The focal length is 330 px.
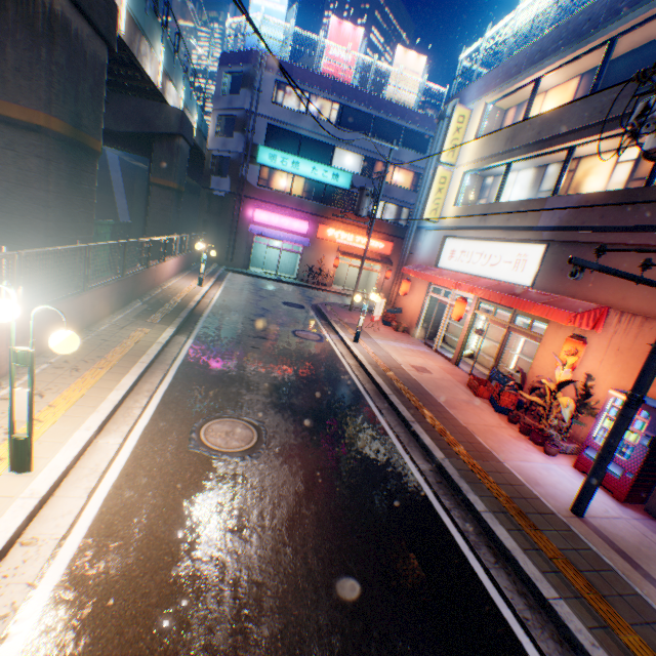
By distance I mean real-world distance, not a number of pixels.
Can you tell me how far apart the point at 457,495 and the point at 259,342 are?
7.80 m

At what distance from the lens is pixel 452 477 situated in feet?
20.4

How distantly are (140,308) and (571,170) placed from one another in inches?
616

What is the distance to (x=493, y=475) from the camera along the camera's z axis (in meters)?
6.63

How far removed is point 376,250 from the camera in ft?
98.2

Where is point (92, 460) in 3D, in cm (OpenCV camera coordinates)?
(-347, 196, 484)

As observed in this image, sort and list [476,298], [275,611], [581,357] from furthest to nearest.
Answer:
[476,298] → [581,357] → [275,611]

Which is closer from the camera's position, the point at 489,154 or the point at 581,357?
the point at 581,357

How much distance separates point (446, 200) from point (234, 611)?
17661 millimetres

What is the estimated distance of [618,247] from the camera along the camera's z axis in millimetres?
8664

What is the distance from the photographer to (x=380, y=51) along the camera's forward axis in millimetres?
67938

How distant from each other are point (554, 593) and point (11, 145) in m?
14.4

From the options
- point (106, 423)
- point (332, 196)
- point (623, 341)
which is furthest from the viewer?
point (332, 196)

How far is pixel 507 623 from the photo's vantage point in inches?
156

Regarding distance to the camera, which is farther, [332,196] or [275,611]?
[332,196]

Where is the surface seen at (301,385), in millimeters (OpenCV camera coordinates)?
(-720, 1595, 9031)

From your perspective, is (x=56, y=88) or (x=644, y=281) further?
(x=56, y=88)

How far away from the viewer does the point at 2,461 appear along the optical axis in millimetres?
4219

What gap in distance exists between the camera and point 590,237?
30.0 ft

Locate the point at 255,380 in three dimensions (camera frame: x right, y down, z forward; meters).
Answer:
(-1.91, 1.39, 8.66)

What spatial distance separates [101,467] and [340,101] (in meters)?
29.2

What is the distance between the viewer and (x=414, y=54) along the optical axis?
27547mm

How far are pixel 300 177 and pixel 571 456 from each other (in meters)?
25.7
